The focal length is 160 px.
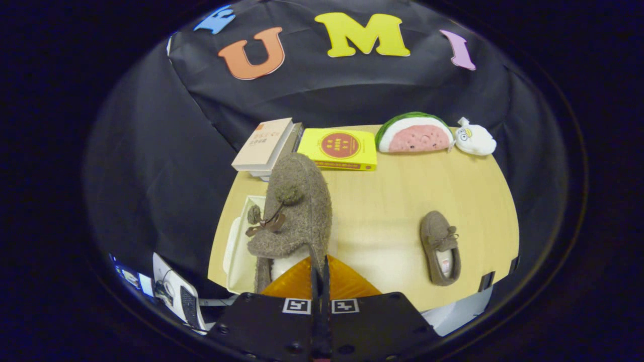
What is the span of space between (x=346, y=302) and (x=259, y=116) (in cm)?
93.4

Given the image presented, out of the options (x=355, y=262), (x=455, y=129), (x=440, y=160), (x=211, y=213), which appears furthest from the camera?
(x=211, y=213)

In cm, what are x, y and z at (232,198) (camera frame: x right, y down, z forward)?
(-36.3, 6.5, 54.9)

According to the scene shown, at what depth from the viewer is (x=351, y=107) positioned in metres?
0.705

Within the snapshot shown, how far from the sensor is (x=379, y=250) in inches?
14.55

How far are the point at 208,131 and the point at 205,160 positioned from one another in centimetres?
20.0

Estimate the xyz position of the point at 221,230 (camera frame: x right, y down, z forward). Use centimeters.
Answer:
(-37.3, 19.0, 46.0)

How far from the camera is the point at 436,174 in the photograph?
0.468 meters

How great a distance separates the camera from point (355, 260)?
0.363 meters

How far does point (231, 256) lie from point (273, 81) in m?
0.802

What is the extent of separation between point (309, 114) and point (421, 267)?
33.81 inches

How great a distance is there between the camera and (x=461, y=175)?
43.6cm

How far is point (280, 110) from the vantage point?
0.733m

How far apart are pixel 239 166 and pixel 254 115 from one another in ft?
1.454

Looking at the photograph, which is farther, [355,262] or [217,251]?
[217,251]

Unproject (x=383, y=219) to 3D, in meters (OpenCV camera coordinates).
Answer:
(0.158, 0.116, 0.422)

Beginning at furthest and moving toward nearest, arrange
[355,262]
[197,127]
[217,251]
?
[197,127] → [217,251] → [355,262]

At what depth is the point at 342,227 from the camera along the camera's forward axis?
42.8cm

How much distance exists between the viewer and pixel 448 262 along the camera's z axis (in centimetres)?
25.6

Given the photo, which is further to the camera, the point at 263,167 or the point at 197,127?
the point at 197,127

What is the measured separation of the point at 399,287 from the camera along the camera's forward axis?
29.0 centimetres

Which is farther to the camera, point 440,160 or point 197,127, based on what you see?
point 197,127

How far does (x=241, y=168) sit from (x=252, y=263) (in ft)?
1.208
